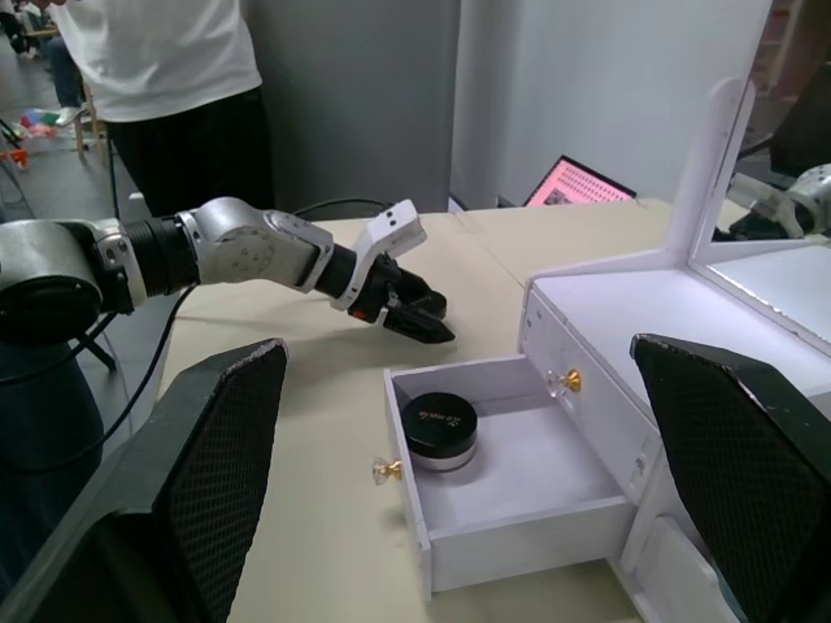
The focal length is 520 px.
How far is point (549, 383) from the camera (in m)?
0.334
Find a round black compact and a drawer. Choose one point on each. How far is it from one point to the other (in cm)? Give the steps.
Round black compact: at (439, 421), depth: about 34.3 cm
Drawer: at (500, 537), depth: about 25.7 cm
Difference in the image plane: about 4.8 cm
Depth difference = 34.3 - 25.7 = 8.6 cm
Total distance = sqrt(difference in the image plane^2 + depth difference^2) = sqrt(4.8^2 + 8.6^2) = 9.8 cm
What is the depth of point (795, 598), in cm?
6.3
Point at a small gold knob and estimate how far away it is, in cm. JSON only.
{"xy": [384, 470], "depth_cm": 30.9}
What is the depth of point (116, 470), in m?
0.061
